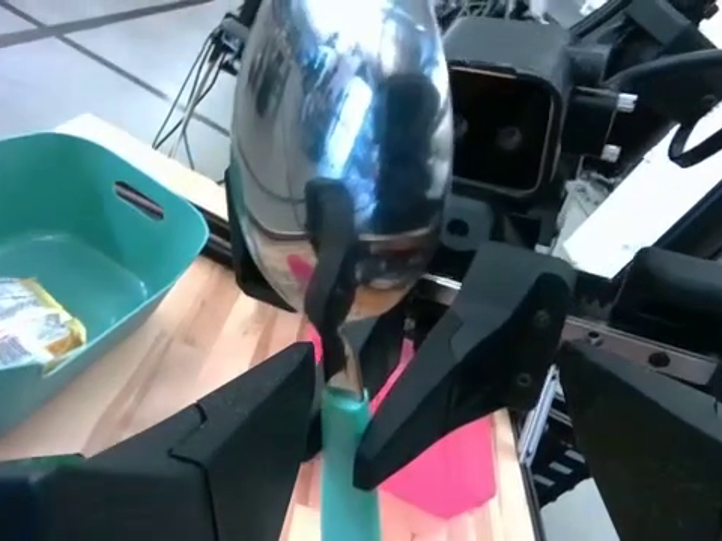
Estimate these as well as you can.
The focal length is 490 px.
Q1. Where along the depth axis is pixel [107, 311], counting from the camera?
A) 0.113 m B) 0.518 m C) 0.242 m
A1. B)

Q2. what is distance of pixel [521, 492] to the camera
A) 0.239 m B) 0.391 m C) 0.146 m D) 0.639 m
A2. D)

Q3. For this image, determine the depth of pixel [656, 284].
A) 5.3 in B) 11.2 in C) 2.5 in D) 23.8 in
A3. A)

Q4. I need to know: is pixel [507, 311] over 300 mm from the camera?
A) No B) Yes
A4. A)

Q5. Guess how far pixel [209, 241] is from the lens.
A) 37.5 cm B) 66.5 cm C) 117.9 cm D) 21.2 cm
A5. B)

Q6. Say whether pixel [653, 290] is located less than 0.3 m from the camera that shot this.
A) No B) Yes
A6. B)

